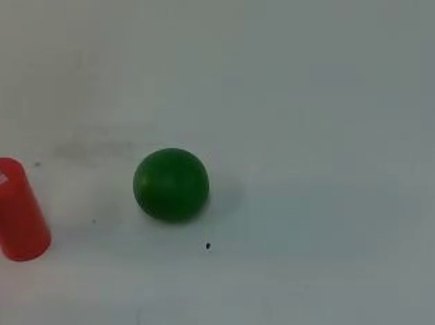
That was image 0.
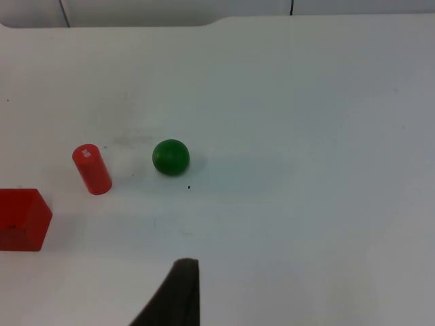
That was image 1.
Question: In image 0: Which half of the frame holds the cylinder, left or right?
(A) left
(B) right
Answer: A

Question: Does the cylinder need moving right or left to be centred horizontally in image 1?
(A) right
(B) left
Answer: A

